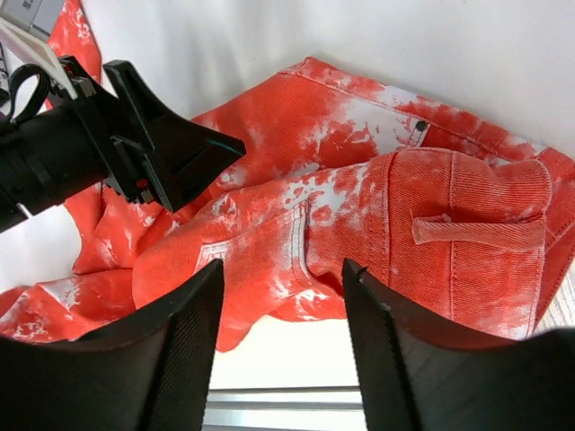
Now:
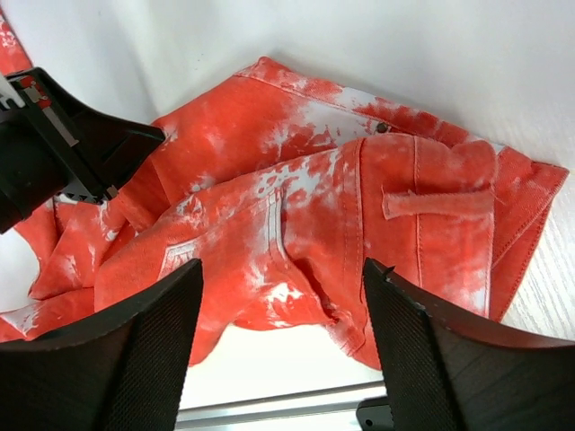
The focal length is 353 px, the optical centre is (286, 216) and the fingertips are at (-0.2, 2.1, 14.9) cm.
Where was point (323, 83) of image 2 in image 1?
[366, 82]
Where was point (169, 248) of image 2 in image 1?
[204, 246]
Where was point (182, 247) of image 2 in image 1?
[216, 247]
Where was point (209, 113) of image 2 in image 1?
[253, 108]
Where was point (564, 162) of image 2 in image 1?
out of view
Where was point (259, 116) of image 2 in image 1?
[301, 112]
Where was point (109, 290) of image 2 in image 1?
[146, 279]
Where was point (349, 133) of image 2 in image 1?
[388, 130]
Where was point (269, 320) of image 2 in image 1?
[298, 314]
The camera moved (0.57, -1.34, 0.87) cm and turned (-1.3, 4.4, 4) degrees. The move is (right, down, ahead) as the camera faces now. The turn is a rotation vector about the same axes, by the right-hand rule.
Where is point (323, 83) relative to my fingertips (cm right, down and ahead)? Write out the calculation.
Match in image 1: (366, 82)
Lens distortion: small
With the camera's turn undone = (366, 82) rotated by (1.3, -4.4, -4) degrees = (329, 70)
Parallax in y = 70 − 83 = -13 px
Pixels from centre = 70 − 216 = -146 px
Depth = (focal length × move down − pixels from centre × move ahead) / parallax = (353 × (-1.34) − (-146) × 0.87) / (-13) = (-473.02 − (-127.02)) / (-13) = -346 / (-13) = 26.6 cm
Right of the camera = (x − centre x) × depth / focal length = (323 − 286) × 26.6 / 353 = 2.8 cm
Down from the camera = (y − centre y) × depth / focal length = (83 − 216) × 26.6 / 353 = -10.0 cm
From the fingertips = (right, down, depth) − fingertips = (2.8, -10.0, 26.6) − (-0.2, 2.1, 14.9) = (3.0, -12.1, 11.7) cm
Between the fingers? no
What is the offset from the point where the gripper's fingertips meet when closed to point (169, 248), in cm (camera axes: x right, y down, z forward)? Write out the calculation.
Match in image 1: (204, 246)
Lens distortion: small
With the camera's turn undone = (204, 246) rotated by (1.3, -4.4, -4) degrees = (177, 245)
Parallax in x = 177 − 169 = 8 px, too small to triangulate
Depth ≈ 27.2 cm
Right of the camera = (x − centre x) × depth / focal length = (169 − 286) × 27.2 / 353 = -9.0 cm
Down from the camera = (y − centre y) × depth / focal length = (248 − 216) × 27.2 / 353 = 2.5 cm
From the fingertips = (right, down, depth) − fingertips = (-9.0, 2.5, 27.2) − (-0.2, 2.1, 14.9) = (-8.8, 0.4, 12.3) cm
Between the fingers? no
